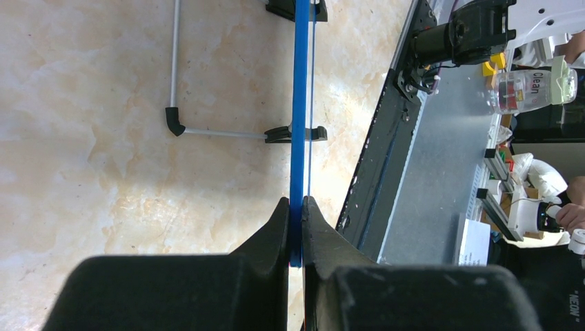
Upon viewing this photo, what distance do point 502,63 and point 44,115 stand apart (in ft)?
3.28

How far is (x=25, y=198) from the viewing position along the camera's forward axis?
0.666 feet

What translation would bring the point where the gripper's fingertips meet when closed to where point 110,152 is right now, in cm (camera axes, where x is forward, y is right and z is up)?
(8.6, -14.9, 3.0)

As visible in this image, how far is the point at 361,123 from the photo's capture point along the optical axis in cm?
45.8

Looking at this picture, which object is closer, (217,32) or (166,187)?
(166,187)

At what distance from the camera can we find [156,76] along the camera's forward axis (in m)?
0.26

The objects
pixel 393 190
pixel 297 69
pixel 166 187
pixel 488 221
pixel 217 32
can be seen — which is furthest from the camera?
pixel 488 221

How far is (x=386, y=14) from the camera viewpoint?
491 mm

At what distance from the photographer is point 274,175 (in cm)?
34.8

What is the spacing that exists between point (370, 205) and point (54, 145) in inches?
15.98

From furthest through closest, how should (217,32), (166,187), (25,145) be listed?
1. (217,32)
2. (166,187)
3. (25,145)

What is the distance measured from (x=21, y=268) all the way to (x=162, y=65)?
0.600 ft

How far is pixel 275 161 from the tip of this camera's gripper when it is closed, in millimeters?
202

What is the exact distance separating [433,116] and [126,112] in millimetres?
569

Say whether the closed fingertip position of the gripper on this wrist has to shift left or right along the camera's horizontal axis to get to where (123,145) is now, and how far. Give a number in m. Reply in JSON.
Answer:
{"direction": "left", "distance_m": 0.142}

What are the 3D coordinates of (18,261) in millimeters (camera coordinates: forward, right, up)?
(202, -191, -66)

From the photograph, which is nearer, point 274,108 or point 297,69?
point 297,69

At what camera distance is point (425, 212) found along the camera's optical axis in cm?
61.3

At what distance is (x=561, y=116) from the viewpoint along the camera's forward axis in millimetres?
3037

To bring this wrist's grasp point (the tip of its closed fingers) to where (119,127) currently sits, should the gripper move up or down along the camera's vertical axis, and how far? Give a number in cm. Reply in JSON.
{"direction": "up", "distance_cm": 5.0}

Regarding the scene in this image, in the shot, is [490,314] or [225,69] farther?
[225,69]

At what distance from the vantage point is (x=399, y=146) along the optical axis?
53.0cm

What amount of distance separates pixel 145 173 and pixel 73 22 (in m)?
0.12

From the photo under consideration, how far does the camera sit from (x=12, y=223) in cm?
19.9

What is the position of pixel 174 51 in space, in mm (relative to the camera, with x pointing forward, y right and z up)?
(263, -109, 101)

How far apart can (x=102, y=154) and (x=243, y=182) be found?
0.13 meters

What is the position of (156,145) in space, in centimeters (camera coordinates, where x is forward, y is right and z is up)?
(25.9, -12.3, 1.8)
